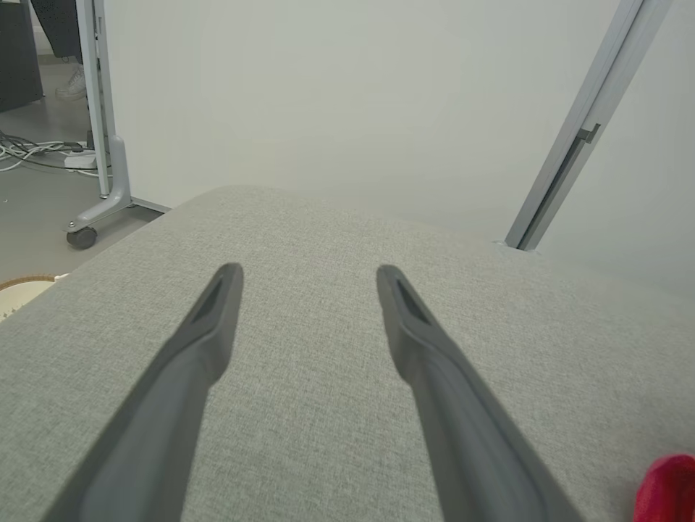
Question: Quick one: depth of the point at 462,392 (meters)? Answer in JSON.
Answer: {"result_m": 0.068}

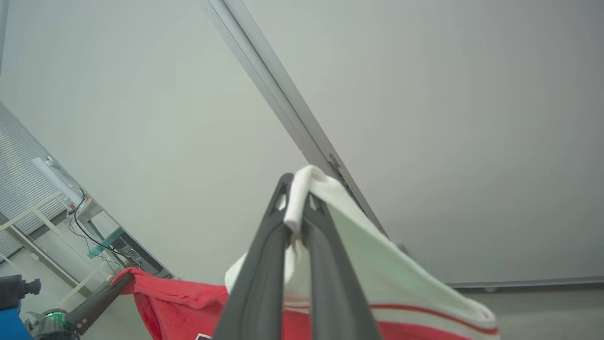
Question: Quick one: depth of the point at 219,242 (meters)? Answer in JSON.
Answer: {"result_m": 0.823}

